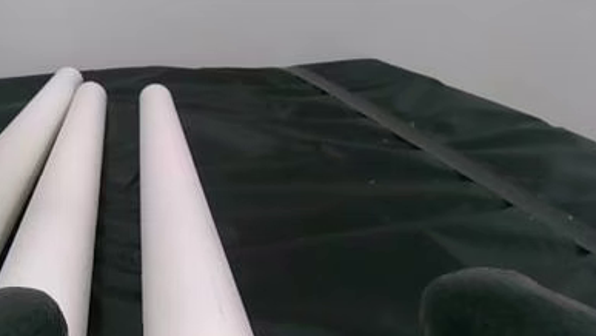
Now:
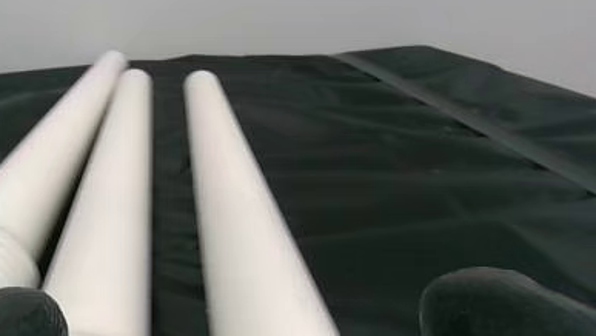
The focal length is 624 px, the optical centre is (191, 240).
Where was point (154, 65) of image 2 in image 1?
[112, 77]
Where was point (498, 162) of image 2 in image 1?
[427, 174]
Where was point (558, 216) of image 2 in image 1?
[475, 225]
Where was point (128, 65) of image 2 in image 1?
[85, 79]
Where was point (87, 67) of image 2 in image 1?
[48, 78]
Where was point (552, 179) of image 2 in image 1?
[474, 190]
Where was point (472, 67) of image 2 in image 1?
[414, 80]
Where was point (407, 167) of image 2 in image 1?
[343, 178]
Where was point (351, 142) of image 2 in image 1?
[294, 154]
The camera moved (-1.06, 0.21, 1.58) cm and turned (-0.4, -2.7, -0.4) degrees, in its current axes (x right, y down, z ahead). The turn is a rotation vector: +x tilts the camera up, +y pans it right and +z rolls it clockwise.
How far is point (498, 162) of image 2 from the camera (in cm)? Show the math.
In image 1: (427, 174)
Lens distortion: small
Without the rotation = (427, 174) rotated by (0.4, 2.7, 0.4) degrees = (462, 170)
Disparity in x = 462 − 498 = -36 px
Pixels from centre = 462 − 191 = 271 px
Depth = (focal length × move right − pixels from centre × move ahead) ÷ disparity = (624 × (-1.06) − 271 × 1.58) ÷ (-36) = (-661.44 − 428.18) ÷ (-36) = -1089.62 ÷ (-36) = 30.3 cm
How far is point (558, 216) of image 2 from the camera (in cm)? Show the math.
In image 1: (475, 225)
Lens distortion: small
Without the rotation = (475, 225) rotated by (0.4, 2.7, 0.4) degrees = (511, 222)
Disparity in x = 511 − 558 = -47 px
Pixels from centre = 511 − 191 = 320 px
Depth = (focal length × move right − pixels from centre × move ahead) ÷ disparity = (624 × (-1.06) − 320 × 1.58) ÷ (-47) = (-661.44 − 505.6) ÷ (-47) = -1167.04 ÷ (-47) = 24.8 cm
